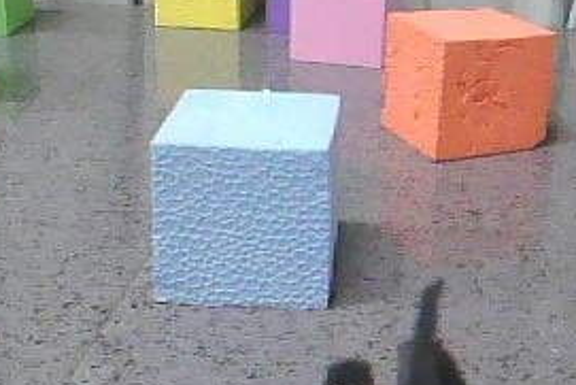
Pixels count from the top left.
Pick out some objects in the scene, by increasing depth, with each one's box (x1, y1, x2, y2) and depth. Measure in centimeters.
1. light blue cube: [151, 89, 340, 308], 34.6 cm
2. orange cube: [383, 9, 557, 160], 49.0 cm

